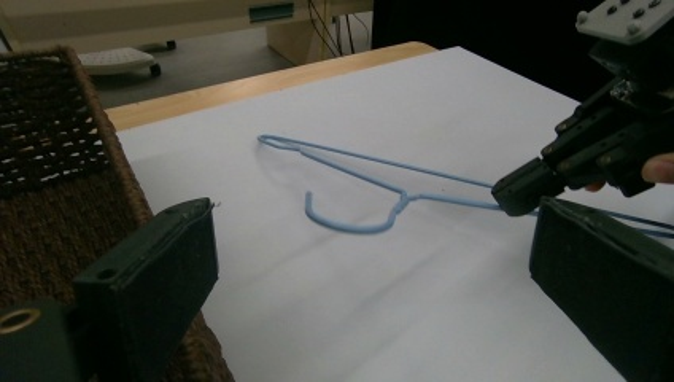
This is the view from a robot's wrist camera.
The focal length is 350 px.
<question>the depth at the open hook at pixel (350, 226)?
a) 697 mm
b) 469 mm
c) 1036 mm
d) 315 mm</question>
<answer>d) 315 mm</answer>
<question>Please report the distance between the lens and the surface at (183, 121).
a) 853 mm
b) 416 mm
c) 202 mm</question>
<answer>b) 416 mm</answer>
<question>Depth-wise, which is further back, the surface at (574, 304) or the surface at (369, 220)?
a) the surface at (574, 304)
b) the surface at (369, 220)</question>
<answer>b) the surface at (369, 220)</answer>
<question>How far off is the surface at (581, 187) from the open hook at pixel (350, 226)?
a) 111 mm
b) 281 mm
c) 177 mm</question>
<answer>c) 177 mm</answer>
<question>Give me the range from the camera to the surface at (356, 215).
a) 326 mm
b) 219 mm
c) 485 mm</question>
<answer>a) 326 mm</answer>
